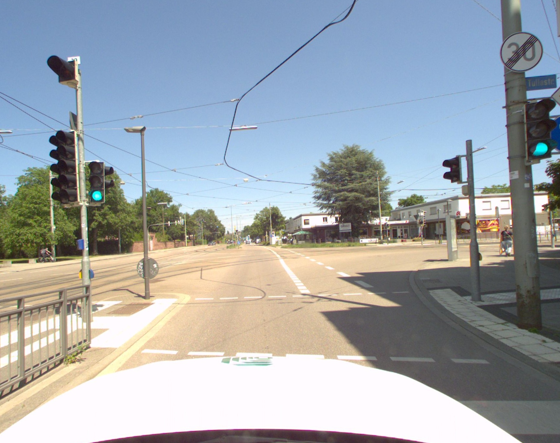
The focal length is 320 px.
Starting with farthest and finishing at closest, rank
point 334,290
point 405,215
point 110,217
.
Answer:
point 405,215, point 110,217, point 334,290

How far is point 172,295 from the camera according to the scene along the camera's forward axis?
8443 mm

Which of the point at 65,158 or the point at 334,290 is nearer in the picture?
the point at 65,158

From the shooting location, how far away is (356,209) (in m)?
61.7

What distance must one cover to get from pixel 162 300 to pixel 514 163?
298 inches

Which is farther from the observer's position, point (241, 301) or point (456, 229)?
point (456, 229)

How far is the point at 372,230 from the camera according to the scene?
70.4 meters

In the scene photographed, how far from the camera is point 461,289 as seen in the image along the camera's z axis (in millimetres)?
8679

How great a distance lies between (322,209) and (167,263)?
41609mm

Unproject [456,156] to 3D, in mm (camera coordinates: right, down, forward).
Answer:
(3817, -1393, 7561)

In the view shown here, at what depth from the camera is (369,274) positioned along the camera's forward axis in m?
12.8

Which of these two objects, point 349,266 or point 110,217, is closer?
point 349,266

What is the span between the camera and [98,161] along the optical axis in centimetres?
606

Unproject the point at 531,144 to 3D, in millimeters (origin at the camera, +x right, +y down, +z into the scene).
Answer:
(3593, -1077, 5112)

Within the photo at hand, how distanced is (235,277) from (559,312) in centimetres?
949

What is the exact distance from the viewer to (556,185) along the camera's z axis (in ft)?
42.8

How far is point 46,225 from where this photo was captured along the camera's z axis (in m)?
32.0

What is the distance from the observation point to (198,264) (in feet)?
67.7

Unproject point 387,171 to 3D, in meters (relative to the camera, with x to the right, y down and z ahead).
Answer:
(19.63, -9.09, 62.38)

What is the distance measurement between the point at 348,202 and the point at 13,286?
5624 centimetres

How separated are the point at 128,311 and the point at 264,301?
3146 mm

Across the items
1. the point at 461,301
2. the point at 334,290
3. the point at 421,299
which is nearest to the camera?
the point at 461,301

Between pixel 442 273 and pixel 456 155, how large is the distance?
18.8 ft
